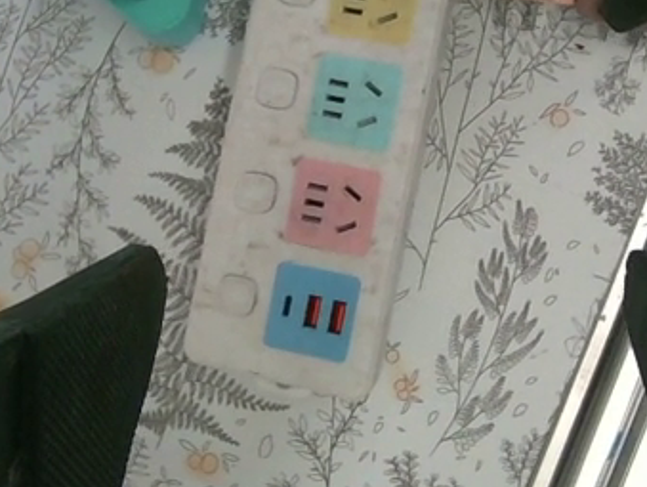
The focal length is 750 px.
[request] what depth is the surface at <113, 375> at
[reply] 130 mm
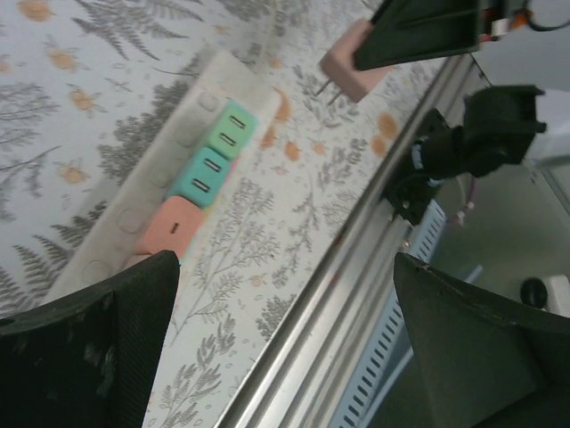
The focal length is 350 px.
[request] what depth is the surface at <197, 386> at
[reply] 284 mm
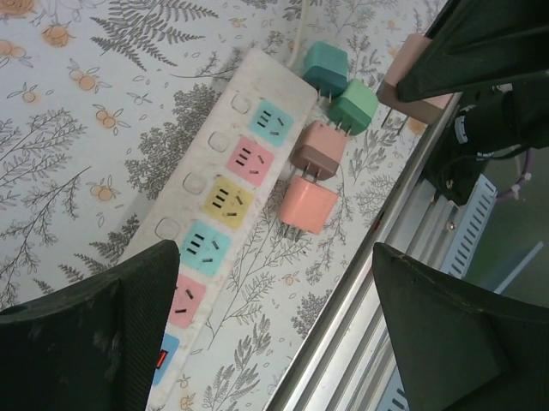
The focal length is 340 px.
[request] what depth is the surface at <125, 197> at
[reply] 274 mm
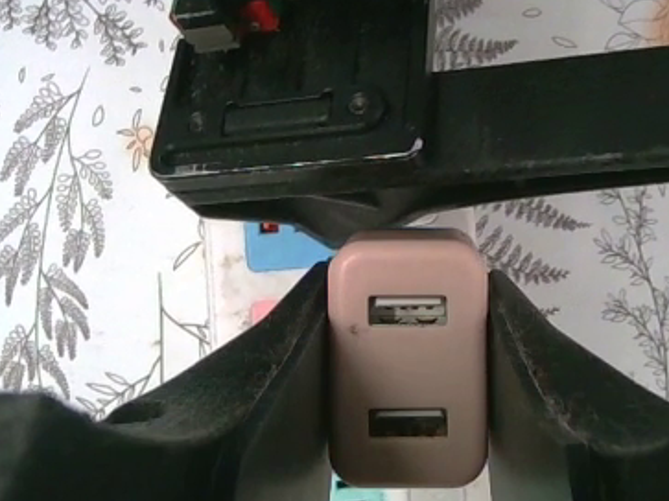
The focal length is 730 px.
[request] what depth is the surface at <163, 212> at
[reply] 239 mm
